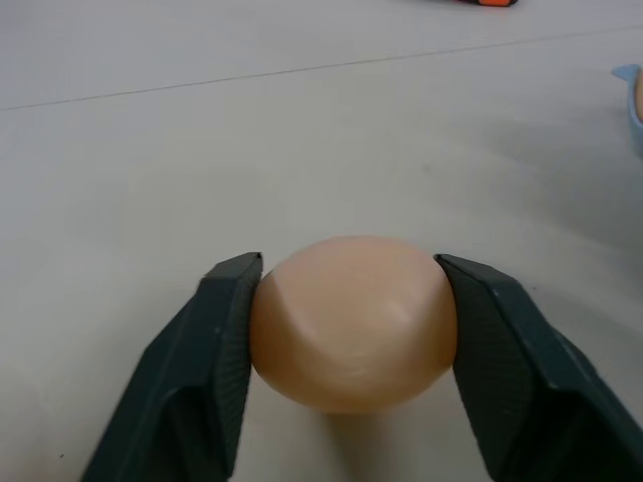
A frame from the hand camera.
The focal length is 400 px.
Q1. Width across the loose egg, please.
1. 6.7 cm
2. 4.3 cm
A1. 2

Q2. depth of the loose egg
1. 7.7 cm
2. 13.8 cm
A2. 1

